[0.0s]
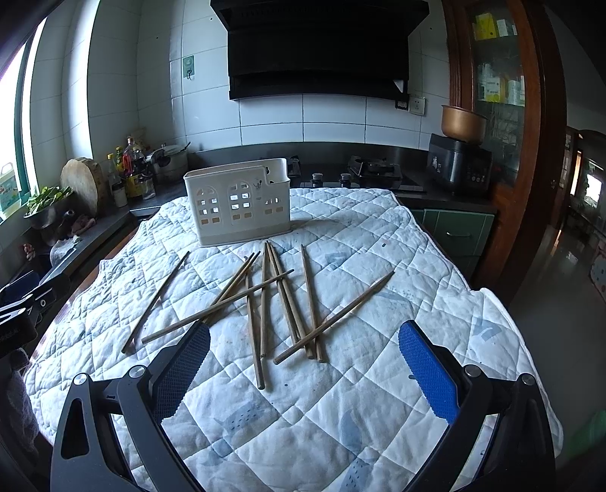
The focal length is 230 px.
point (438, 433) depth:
14.6 centimeters
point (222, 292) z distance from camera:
32.0 centimeters
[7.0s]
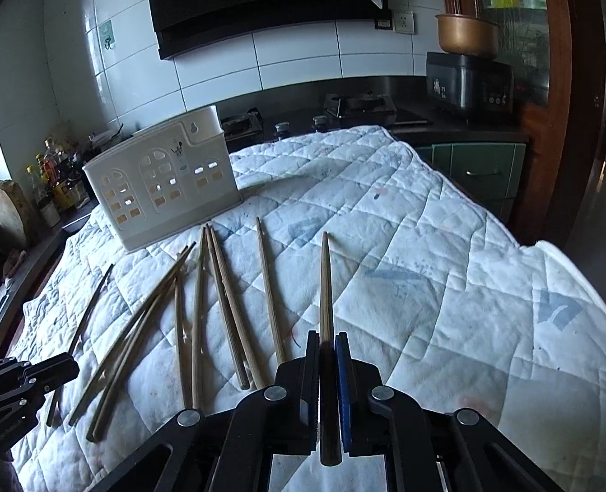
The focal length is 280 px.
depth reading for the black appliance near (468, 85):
64.4 centimeters
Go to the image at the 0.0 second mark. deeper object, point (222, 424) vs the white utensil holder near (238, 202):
the white utensil holder near (238, 202)
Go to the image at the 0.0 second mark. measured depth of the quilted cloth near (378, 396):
19.3 centimeters
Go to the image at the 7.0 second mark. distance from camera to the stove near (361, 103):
81.9 centimeters
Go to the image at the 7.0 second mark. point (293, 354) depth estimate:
19.0 centimeters
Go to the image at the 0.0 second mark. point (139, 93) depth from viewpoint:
87.8 centimeters
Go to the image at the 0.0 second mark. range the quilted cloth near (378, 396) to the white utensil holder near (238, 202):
37.7 centimeters
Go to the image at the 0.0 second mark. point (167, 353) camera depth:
7.6 centimeters
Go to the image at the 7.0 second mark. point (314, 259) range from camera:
26.9 centimeters
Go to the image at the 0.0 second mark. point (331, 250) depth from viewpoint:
42.0 centimeters
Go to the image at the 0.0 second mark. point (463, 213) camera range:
76.1 centimeters
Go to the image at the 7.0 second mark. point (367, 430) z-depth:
6.4 centimeters
